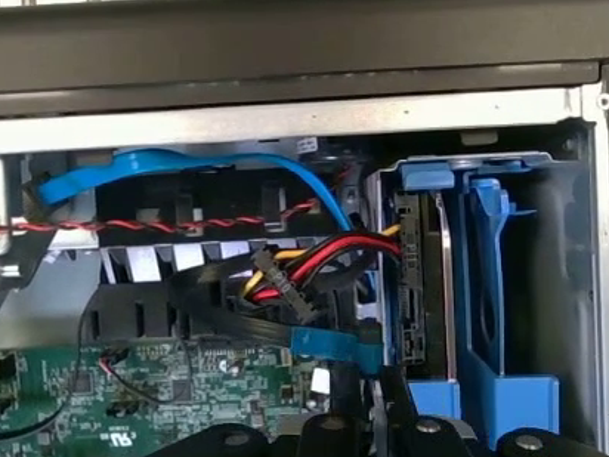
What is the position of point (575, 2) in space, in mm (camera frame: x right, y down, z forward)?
(83, -69, 173)

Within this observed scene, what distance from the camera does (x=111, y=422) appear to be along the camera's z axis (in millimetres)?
342

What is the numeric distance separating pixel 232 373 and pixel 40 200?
15.9cm

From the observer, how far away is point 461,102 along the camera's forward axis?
6.94 inches

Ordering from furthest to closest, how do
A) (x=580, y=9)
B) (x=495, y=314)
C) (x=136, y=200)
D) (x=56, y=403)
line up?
(x=56, y=403)
(x=136, y=200)
(x=495, y=314)
(x=580, y=9)

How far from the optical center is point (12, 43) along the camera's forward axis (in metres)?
0.181

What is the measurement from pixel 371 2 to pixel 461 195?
87 mm

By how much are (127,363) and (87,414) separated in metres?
0.039

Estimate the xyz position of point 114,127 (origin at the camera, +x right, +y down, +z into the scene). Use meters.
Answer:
(-0.059, -0.031, 0.181)

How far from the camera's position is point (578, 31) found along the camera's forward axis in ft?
0.567

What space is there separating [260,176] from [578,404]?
0.148 metres

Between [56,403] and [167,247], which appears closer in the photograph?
[167,247]

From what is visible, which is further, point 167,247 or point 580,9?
point 167,247

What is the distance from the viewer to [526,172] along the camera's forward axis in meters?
0.232

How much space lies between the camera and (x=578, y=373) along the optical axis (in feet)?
0.659

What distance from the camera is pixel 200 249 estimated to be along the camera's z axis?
0.251 meters

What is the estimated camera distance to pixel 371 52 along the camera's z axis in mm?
176

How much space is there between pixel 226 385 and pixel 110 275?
0.113 m

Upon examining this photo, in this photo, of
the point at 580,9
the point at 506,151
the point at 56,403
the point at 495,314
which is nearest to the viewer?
the point at 580,9

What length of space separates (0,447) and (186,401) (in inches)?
4.49

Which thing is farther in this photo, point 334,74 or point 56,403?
point 56,403

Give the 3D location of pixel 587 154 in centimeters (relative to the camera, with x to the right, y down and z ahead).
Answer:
(9.1, -2.4, 18.3)

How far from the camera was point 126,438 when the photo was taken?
1.121ft
